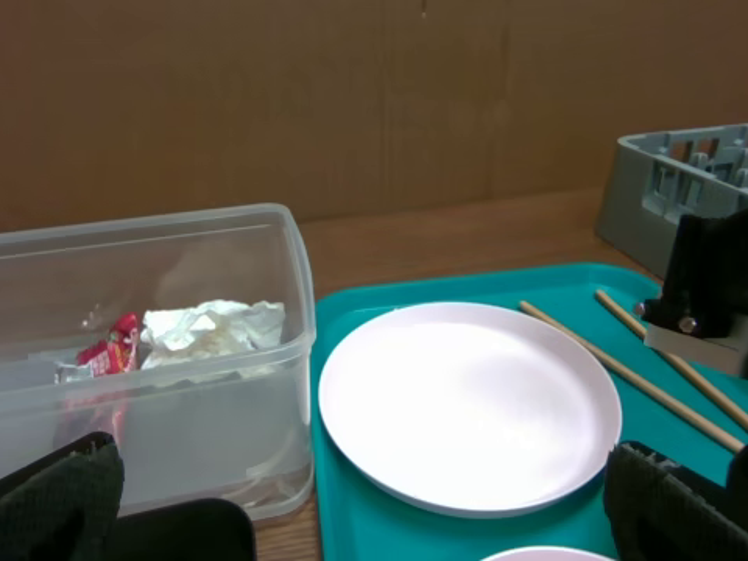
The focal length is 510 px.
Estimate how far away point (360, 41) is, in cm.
53.4
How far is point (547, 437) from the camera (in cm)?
30.8
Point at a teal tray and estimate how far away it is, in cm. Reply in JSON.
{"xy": [376, 529], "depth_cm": 26.5}
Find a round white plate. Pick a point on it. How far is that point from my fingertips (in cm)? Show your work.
Where the fingertips would meet: pixel (361, 461), depth ≈ 9.5 cm
Round white plate: pixel (469, 405), depth ≈ 33.4 cm
Ahead = object depth - fingertip depth = 33.4 - 9.5 = 23.9 cm
Right of the fingertips ≈ 6.9 cm
Down from the fingertips ≈ 4.8 cm
Straight-line distance = √(ahead² + right² + down²) = √(23.9² + 6.9² + 4.8²) = 25.3 cm
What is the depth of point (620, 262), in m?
0.510
